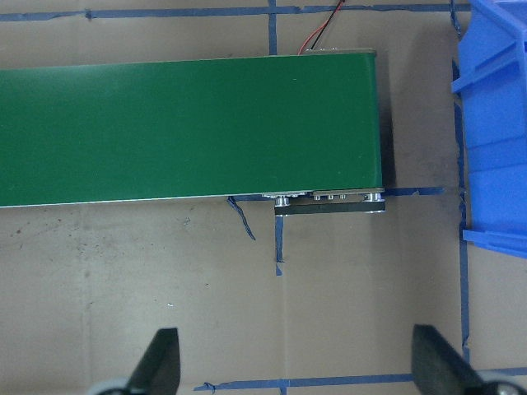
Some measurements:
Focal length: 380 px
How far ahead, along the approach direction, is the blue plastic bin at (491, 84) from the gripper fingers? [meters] 0.28 metres
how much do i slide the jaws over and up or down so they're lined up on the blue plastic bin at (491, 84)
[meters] Right: 0.24 metres and up: 0.15 metres
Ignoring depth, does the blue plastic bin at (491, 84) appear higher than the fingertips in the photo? Yes
